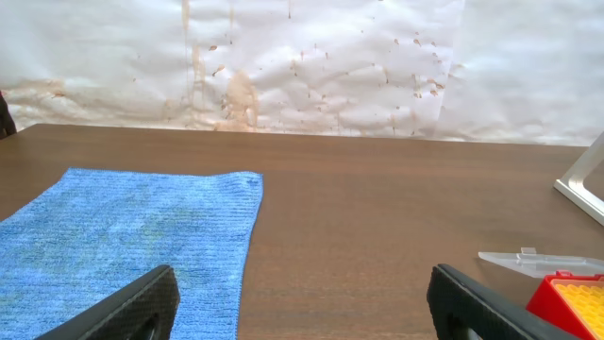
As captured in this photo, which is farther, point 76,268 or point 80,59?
point 80,59

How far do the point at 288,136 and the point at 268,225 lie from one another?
0.272 meters

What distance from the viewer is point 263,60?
0.564 metres

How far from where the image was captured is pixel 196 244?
343mm

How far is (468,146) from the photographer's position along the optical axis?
59.4cm

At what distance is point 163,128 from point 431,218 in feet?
1.735

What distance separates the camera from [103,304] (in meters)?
0.073

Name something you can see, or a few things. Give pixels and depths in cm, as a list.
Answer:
- box (571,297): 23.0 cm
- cloth (124,237): 34.7 cm

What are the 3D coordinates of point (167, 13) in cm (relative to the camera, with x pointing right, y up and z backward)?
(-22.4, 27.6, -53.3)

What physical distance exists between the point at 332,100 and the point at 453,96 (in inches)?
9.06

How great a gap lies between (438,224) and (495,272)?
84 millimetres

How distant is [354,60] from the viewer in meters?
0.558

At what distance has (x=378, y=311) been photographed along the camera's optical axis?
28.0 centimetres

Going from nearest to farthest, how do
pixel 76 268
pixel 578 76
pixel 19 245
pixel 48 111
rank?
1. pixel 76 268
2. pixel 19 245
3. pixel 578 76
4. pixel 48 111

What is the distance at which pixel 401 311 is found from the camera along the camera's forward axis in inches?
11.07

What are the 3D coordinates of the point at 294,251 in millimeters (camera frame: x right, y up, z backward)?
(0, -90, -341)

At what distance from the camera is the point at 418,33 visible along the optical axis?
0.534 m

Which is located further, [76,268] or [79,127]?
[79,127]
